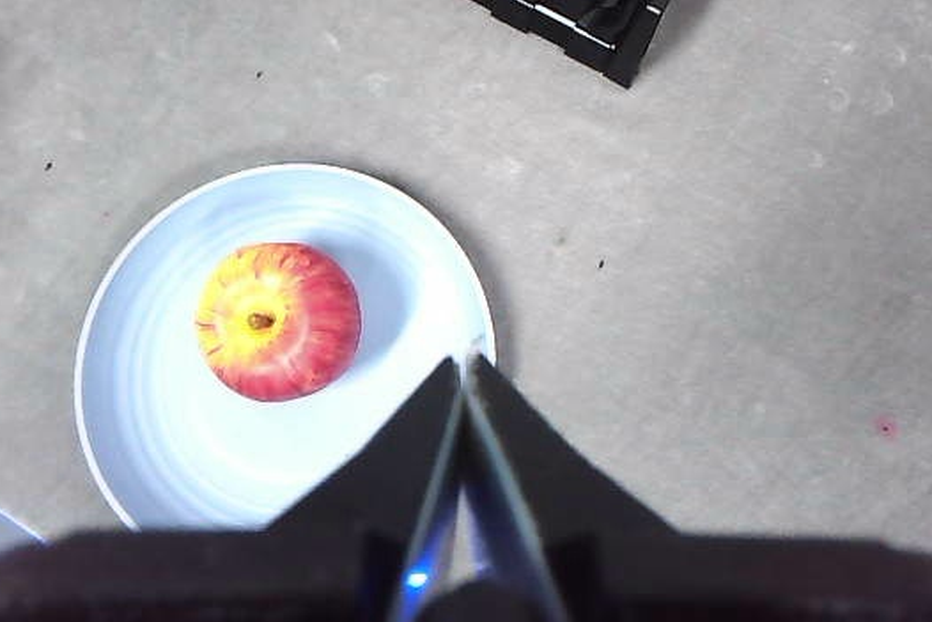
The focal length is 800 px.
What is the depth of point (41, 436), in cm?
39.6
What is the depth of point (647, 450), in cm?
39.5
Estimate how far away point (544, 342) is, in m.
0.410
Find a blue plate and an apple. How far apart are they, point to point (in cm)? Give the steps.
Blue plate: at (183, 454), depth ≈ 39.0 cm
Apple: at (279, 323), depth ≈ 35.3 cm
Difference in the image plane ≈ 8.8 cm
Depth difference = 39.0 - 35.3 = 3.7 cm
Straight-line distance = √(difference in the image plane² + depth difference²) = √(8.8² + 3.7²) = 9.5 cm
